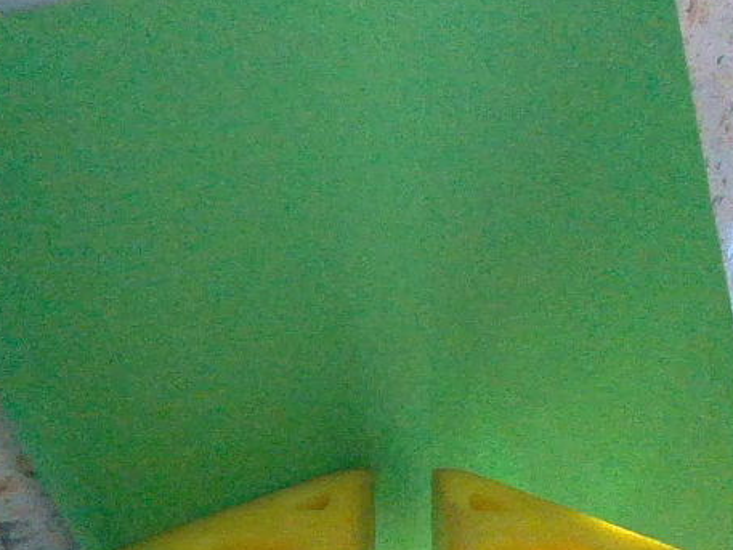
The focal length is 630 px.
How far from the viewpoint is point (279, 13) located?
2.47 inches

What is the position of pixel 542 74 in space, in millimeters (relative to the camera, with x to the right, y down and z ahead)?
(25, -28, 87)

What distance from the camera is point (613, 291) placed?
0.11 metres

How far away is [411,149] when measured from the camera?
78mm

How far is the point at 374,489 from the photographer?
9.2 cm

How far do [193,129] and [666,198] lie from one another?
86 mm

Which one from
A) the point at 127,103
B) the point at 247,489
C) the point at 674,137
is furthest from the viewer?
the point at 674,137

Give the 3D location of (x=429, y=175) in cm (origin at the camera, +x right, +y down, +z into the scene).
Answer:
(0.8, -1.3, 8.0)

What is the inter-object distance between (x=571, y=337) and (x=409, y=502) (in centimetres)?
3.9

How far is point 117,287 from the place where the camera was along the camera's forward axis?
0.06m

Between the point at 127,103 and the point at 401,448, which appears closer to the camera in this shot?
the point at 127,103

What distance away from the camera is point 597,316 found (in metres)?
0.11

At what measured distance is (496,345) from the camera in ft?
0.32

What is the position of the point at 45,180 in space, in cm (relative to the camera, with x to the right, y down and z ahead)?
(-2.8, -0.8, 5.5)

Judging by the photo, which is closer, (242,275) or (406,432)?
(242,275)

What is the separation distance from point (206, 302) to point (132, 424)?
1.5 centimetres

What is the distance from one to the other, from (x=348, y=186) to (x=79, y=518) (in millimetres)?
46

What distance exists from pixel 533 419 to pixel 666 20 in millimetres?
69

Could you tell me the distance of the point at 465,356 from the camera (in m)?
0.09

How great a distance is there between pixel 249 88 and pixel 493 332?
5.3 cm

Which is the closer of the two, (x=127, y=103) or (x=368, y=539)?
(x=127, y=103)

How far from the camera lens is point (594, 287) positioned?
4.25 inches

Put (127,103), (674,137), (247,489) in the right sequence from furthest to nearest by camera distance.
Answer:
1. (674,137)
2. (247,489)
3. (127,103)
